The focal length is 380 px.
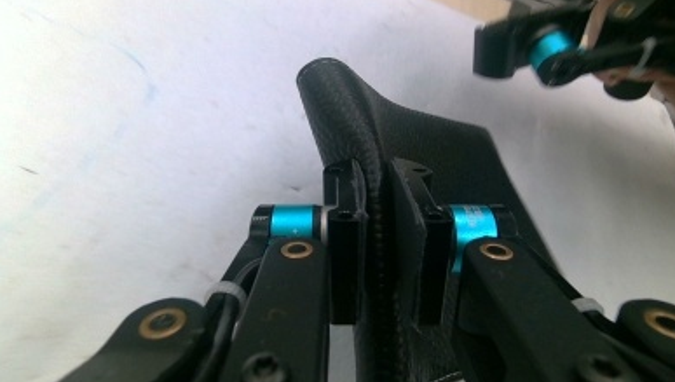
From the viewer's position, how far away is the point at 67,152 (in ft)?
0.481

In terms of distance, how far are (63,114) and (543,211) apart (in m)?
0.223

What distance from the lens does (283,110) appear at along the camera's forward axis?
187 millimetres

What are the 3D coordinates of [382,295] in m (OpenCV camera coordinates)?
(0.011, 0.026, 0.095)

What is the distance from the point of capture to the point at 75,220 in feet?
0.434

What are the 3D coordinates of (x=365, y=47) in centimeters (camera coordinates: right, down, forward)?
(1.8, -8.9, 23.6)

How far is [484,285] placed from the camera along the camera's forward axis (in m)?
0.064

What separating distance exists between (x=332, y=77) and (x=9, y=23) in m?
0.166

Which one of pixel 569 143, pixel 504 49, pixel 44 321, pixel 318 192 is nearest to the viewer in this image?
pixel 44 321

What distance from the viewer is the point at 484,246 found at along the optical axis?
2.92 inches

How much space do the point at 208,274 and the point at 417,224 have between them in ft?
0.275

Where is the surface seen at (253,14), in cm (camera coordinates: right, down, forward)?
(-5.1, -10.7, 22.8)

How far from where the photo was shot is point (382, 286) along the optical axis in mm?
96

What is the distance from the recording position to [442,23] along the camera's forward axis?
27.6 cm

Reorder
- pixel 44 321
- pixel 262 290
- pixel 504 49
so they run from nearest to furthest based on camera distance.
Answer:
pixel 262 290 < pixel 44 321 < pixel 504 49

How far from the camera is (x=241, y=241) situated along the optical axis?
142 millimetres

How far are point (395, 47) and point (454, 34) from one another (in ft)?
0.192

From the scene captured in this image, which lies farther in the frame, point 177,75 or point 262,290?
point 177,75

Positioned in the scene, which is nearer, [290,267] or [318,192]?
[290,267]

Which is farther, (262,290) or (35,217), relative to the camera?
(35,217)

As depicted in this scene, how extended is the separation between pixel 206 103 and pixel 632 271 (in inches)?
8.59

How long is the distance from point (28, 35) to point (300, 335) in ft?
0.682

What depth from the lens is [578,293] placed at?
0.235 ft
